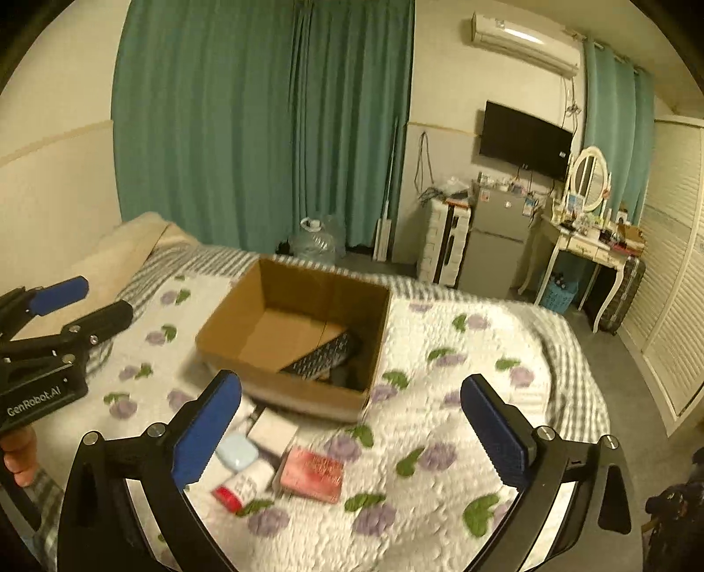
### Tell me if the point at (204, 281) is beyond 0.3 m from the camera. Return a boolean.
True

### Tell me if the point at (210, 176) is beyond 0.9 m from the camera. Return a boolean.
True

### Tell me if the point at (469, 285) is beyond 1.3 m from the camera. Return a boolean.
True

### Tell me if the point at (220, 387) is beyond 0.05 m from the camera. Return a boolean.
True

